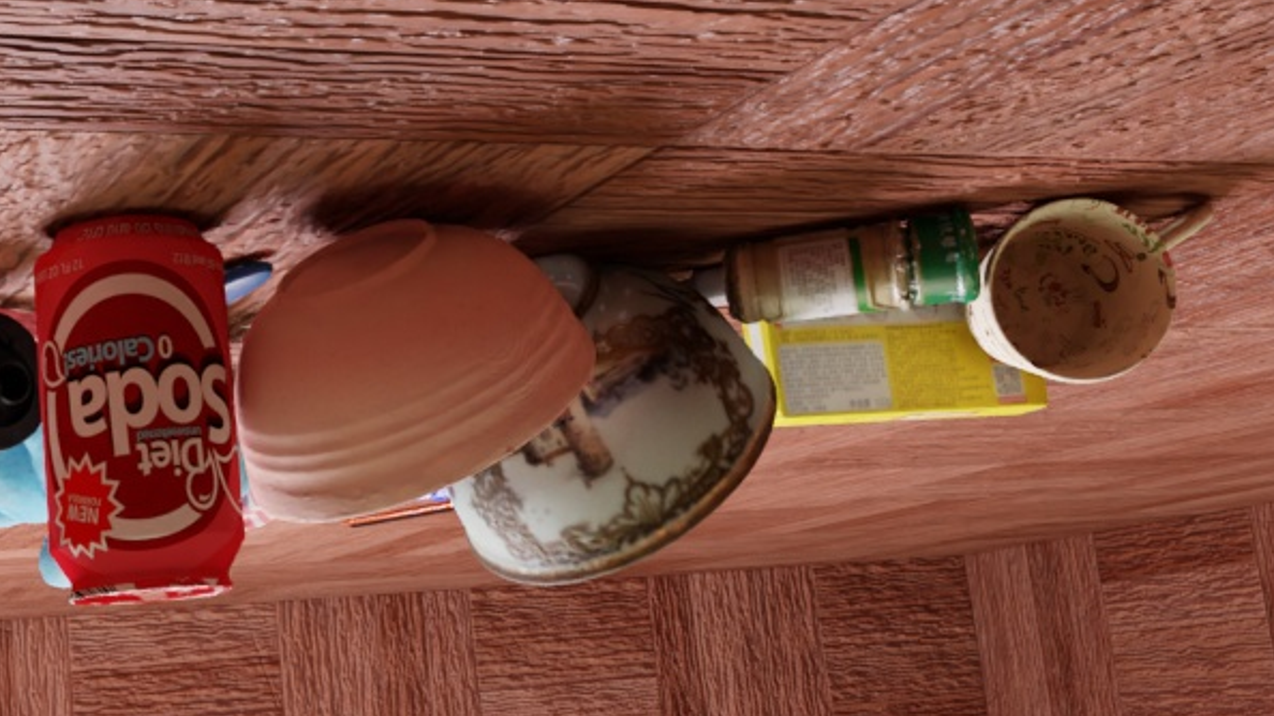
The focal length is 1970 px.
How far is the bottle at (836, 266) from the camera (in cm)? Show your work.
Edge pixels: (723, 290), (979, 251)
True span ≈ 11.5 cm
Apparent span = √((979 - 723)² + (290 - 251)²) = 259 px
Distance = focal length · true span / apparent span = 1970 · 11.5 / 259 = 87.5 cm
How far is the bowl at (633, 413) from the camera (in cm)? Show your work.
Edge pixels: (665, 273), (543, 586)
True span ≈ 15.0 cm
Apparent span = √((665 - 543)² + (586 - 273)²) = 336 px
Distance = focal length · true span / apparent span = 1970 · 15.0 / 336 = 87.9 cm
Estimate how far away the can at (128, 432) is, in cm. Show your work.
Edge pixels: (125, 213), (152, 601)
True span ≈ 15.0 cm
Apparent span = √((152 - 125)² + (601 - 213)²) = 389 px
Distance = focal length · true span / apparent span = 1970 · 15.0 / 389 = 76.0 cm
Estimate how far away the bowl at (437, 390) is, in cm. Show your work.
Edge pixels: (237, 370), (593, 370)
True span ≈ 14.1 cm
Apparent span = 593 - 237 = 356 px
Distance = focal length · true span / apparent span = 1970 · 14.1 / 356 = 78.0 cm
